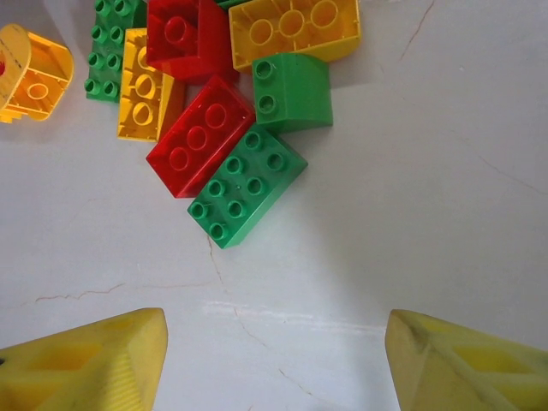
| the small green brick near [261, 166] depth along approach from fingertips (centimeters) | 9 |
